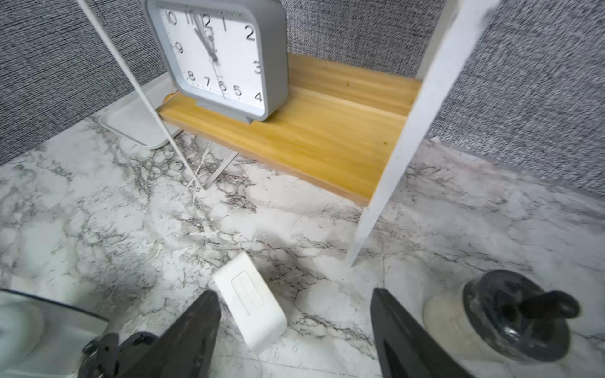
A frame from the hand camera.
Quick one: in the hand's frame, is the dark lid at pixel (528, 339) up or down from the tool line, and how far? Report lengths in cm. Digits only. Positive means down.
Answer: 8.4
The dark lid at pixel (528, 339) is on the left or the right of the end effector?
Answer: right
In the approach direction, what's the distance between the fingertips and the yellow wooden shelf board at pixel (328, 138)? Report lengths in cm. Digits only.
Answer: 16.0
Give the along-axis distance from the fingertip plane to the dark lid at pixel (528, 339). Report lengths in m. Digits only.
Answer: 0.034
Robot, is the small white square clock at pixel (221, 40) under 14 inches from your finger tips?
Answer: Yes
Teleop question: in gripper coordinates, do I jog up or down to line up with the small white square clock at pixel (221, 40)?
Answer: up
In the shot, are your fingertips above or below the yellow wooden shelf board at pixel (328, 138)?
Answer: Below
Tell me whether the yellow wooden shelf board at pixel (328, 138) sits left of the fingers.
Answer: No
